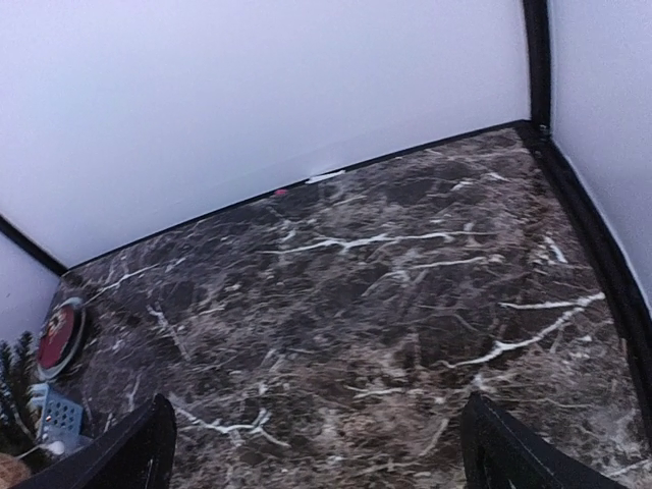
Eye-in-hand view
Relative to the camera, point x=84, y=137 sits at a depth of 517 mm.
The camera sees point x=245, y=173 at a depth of 595 mm.
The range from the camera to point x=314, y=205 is 525 mm.
